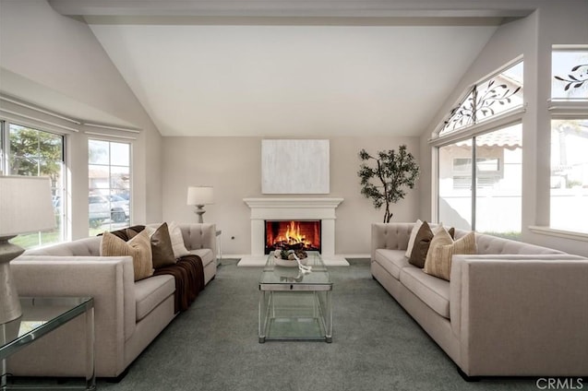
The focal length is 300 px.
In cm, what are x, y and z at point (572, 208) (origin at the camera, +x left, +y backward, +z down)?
(-288, -308, 14)

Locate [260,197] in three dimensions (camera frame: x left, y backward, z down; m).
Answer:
(0.62, -5.57, 0.04)

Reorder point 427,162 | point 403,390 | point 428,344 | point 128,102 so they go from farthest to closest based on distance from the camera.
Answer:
1. point 427,162
2. point 128,102
3. point 428,344
4. point 403,390

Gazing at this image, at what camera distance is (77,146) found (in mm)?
4317

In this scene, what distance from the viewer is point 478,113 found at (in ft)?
13.6

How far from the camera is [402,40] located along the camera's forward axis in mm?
3902

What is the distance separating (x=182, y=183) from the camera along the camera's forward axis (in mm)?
5648

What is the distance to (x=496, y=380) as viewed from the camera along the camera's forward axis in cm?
197

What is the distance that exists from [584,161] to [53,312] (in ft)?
15.4

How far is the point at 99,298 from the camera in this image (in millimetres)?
1933

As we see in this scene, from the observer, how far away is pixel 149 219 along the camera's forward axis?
5172mm

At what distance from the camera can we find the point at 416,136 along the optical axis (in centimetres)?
571

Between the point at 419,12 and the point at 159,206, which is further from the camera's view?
the point at 159,206

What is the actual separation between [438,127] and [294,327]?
13.8ft

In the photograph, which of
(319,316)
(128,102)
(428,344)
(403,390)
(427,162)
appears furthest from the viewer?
(427,162)

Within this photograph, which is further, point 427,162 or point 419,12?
point 427,162

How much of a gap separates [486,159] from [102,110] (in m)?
5.15

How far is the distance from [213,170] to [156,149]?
1.06 m

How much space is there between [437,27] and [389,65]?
714 mm

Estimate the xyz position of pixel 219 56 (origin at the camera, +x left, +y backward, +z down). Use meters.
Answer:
(1.02, -4.08, -1.90)

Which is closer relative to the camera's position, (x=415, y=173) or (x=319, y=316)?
(x=319, y=316)

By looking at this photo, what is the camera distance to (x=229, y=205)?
18.5 feet

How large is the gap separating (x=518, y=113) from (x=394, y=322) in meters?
2.66
